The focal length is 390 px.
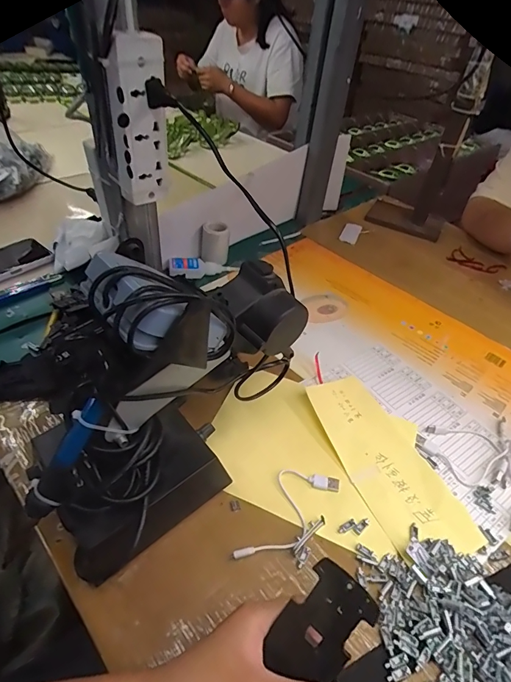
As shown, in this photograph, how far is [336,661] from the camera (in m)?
0.252

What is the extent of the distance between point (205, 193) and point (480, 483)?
1.677ft

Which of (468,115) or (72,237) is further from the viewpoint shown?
(468,115)

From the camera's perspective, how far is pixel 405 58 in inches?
87.53

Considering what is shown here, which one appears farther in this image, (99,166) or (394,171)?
(394,171)

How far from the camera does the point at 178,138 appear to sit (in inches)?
41.26

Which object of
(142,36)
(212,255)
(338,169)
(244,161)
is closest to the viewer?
(142,36)

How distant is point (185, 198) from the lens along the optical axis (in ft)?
1.835

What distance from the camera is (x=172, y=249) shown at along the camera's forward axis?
2.029ft

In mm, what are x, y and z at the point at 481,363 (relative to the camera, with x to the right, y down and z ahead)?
(314, 32, 548)

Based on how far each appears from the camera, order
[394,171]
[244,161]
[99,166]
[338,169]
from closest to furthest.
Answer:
[99,166] → [338,169] → [394,171] → [244,161]

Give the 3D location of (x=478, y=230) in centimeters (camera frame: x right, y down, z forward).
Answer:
(45.5, -22.6, 80.5)

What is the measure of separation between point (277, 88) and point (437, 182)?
0.905 meters

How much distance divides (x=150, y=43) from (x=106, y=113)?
87 millimetres

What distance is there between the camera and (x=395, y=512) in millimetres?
384

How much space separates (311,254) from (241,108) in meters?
1.020

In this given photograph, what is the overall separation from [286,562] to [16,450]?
286mm

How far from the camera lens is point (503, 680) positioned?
0.290m

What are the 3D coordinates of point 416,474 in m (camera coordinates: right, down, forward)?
(0.169, 0.141, 0.414)

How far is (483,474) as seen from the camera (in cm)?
41.9

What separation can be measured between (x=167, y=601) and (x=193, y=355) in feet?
0.694

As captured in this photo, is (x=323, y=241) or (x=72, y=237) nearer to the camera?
(x=72, y=237)

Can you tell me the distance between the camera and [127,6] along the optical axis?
371 mm
